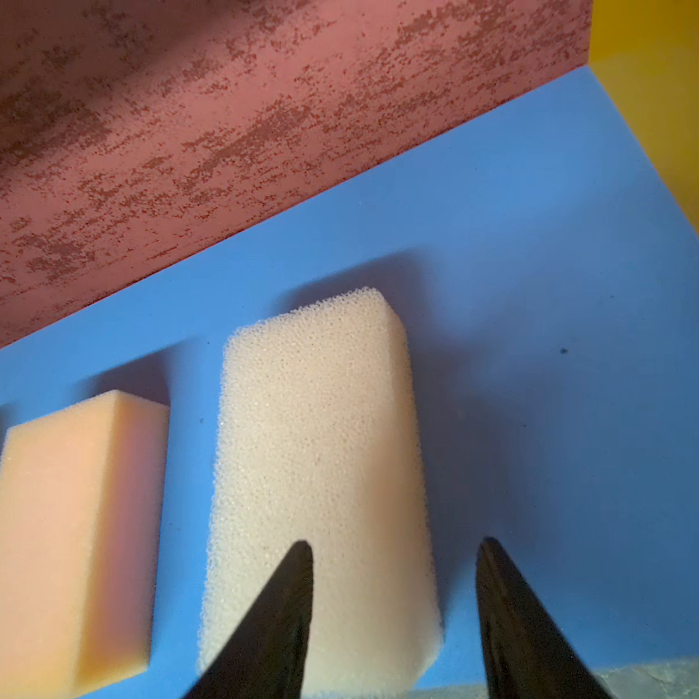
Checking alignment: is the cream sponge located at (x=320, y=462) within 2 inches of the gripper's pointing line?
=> Yes.
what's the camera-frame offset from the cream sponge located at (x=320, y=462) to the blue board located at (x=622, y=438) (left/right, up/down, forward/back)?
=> Right by 3.7 inches, up by 0.3 inches, back by 0.2 inches.
